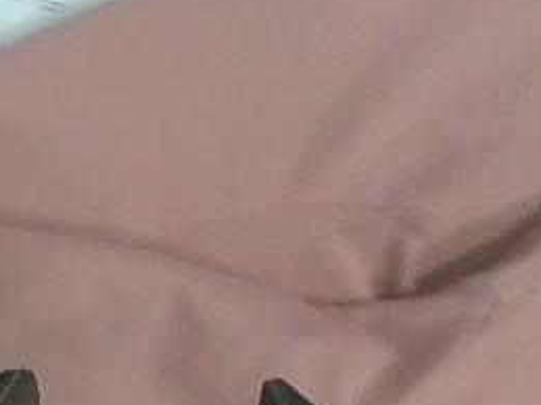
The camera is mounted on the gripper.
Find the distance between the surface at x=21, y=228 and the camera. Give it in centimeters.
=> 20.3
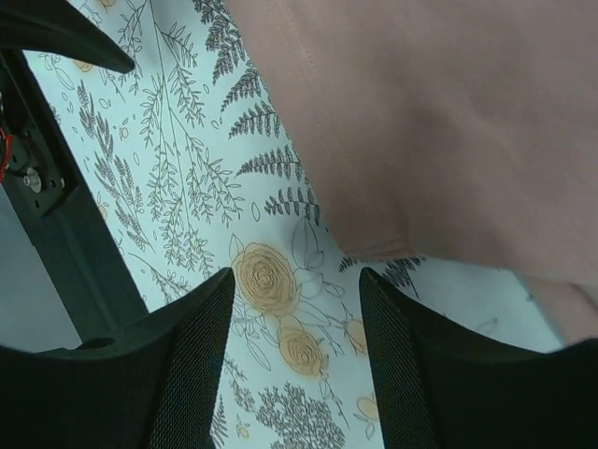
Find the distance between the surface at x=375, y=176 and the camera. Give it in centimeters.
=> 13.7
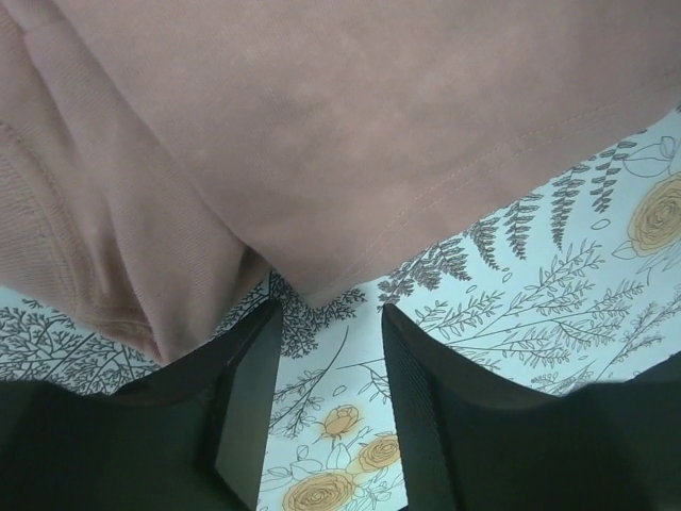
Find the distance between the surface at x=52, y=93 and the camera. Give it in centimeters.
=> 9.7
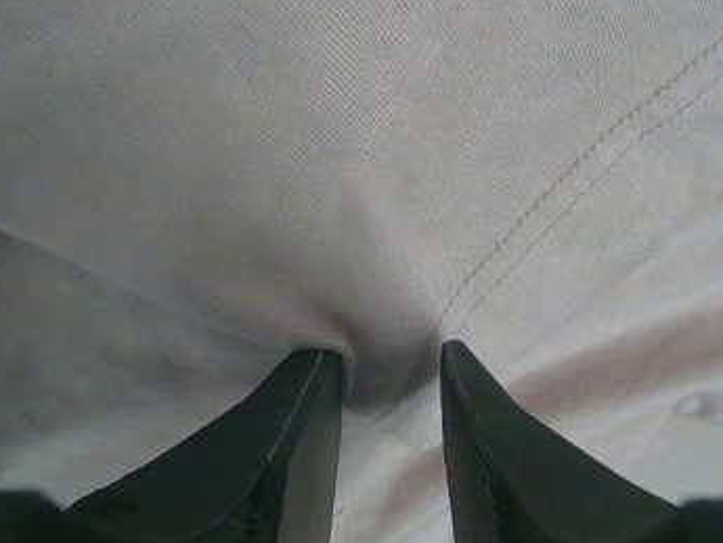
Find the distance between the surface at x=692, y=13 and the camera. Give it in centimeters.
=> 13.7
